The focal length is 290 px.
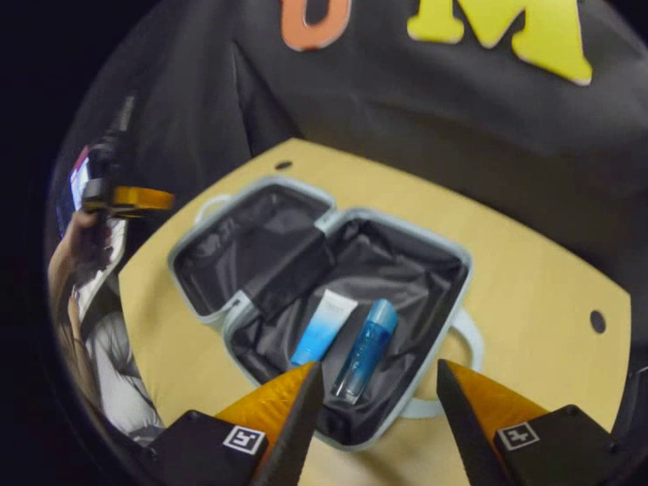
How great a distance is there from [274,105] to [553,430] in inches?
33.29

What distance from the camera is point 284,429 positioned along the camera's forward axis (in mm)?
83

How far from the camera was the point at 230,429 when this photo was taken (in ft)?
0.242

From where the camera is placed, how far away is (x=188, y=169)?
3.083 ft

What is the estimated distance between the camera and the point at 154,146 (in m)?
0.879

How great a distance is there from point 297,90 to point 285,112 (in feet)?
0.271

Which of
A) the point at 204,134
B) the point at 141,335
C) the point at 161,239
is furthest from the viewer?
the point at 204,134

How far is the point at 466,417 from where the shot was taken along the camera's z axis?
8.2cm

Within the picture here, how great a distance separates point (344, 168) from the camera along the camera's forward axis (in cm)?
63.8

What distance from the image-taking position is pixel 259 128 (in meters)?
0.766

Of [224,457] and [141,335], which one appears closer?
[224,457]

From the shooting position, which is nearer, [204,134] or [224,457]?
[224,457]

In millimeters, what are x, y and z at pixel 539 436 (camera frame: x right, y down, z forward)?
(63, 66, 49)

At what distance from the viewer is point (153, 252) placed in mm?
557

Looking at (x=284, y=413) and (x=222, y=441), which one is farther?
(x=284, y=413)

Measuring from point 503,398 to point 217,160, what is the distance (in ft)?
3.254

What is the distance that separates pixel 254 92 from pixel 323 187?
1.317 ft

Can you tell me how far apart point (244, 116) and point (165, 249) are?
47.4 centimetres

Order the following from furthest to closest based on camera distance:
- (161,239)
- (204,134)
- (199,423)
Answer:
(204,134) → (161,239) → (199,423)

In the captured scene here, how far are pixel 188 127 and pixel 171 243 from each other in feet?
1.653

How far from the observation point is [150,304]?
0.457 metres

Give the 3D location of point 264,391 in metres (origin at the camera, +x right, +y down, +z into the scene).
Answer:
(-0.030, 0.074, 0.113)

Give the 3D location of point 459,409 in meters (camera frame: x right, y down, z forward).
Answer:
(0.055, 0.079, 0.092)
